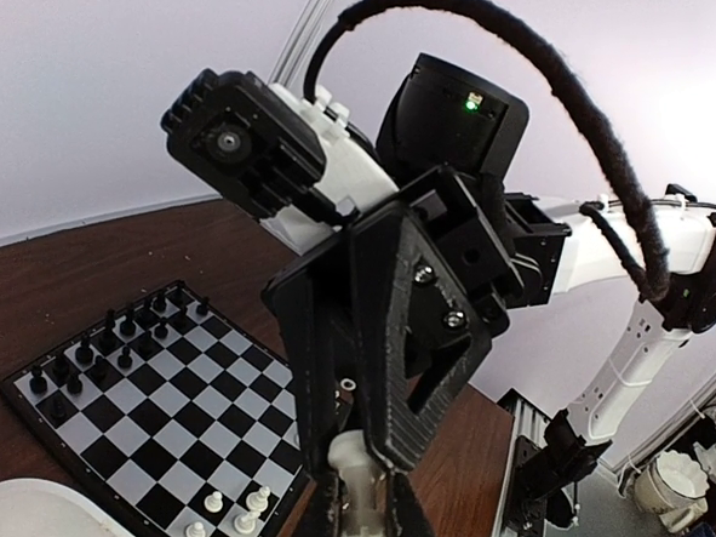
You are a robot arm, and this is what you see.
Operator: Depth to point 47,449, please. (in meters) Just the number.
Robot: 0.254
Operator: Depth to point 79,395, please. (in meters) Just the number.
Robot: 0.304
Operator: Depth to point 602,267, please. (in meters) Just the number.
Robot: 0.262
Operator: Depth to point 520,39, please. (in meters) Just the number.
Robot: 0.073
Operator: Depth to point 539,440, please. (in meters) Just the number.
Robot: 0.634
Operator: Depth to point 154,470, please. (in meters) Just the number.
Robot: 0.292
